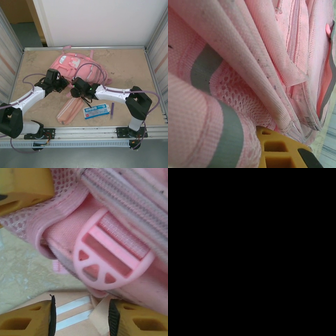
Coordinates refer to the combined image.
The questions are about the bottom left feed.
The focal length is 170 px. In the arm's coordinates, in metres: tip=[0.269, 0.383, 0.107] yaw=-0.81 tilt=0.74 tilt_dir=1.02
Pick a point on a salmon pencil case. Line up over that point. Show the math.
Salmon pencil case: pixel (74, 309)
Spot straight below the gripper: (102, 298)
Error right in the image: about -0.032 m
Error up in the image: about -0.013 m
Image right, in the arm's axes = (cos(yaw), sin(yaw)) = (cos(-0.81), sin(-0.81)) = (0.689, -0.724)
Image up, in the arm's axes = (-sin(yaw), cos(yaw)) = (0.724, 0.689)
Move = error right * image right + error up * image up = -0.032 * (0.689, -0.724) + (-0.013) * (0.724, 0.689) = (-0.031, 0.014) m
Target = tip + move = (0.269, 0.383) + (-0.031, 0.014) = (0.238, 0.397) m
Length of the move = sqrt((-0.031)^2 + 0.014^2) = 0.034 m
Lined up already (within 0.02 m)? 0.034 >= 0.02, so no
